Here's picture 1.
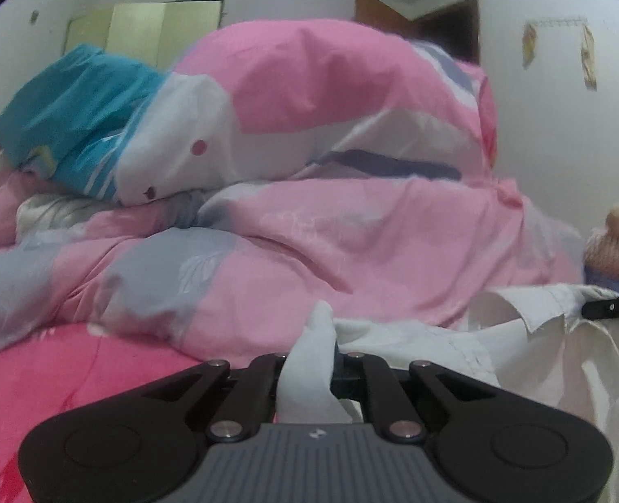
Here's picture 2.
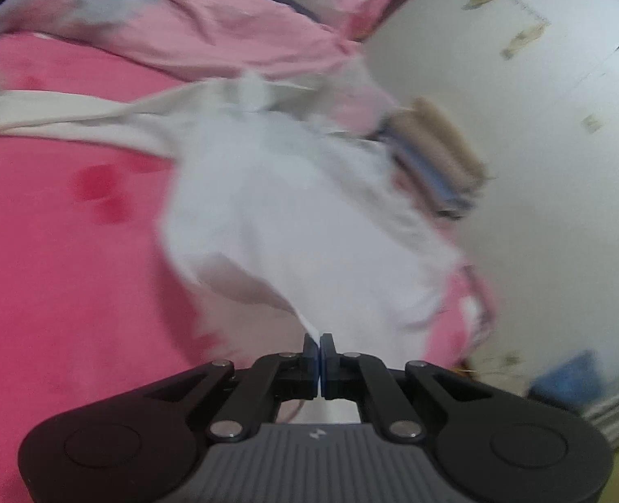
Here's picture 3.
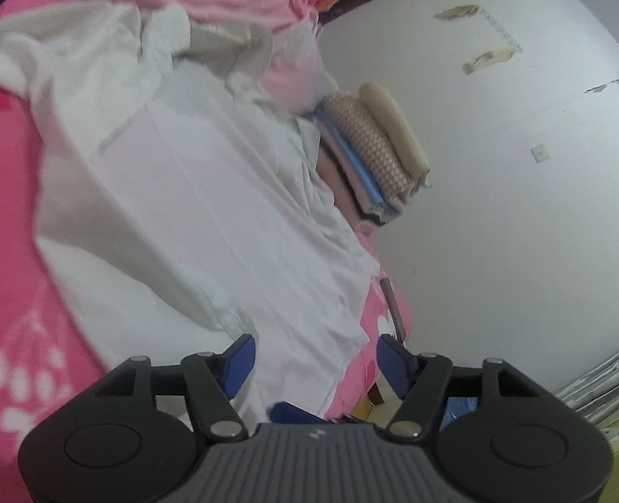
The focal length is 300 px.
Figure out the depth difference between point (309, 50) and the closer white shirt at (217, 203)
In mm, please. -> Approx. 266 millimetres
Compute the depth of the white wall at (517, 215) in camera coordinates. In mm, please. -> Approx. 1252 millimetres
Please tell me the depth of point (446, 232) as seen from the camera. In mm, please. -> Approx. 1396 millimetres
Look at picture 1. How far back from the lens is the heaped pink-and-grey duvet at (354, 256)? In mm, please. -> Approx. 319 millimetres
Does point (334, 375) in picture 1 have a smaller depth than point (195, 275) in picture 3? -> Yes
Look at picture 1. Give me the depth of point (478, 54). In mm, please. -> Approx. 1442 millimetres
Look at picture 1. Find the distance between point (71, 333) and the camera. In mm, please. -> Approx. 248 millimetres
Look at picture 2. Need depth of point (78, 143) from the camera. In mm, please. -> Approx. 223 millimetres
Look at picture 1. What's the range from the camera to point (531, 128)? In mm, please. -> Approx. 1219 millimetres
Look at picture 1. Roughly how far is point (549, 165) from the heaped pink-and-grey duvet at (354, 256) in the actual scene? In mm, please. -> Approx. 1500 millimetres
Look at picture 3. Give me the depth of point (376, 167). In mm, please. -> Approx. 600 millimetres
